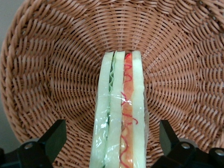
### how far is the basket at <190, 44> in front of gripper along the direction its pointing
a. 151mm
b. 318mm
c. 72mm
c.

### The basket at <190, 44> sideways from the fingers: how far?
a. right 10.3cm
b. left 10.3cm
a.

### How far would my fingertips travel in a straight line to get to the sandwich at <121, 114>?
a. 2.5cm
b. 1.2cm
b.

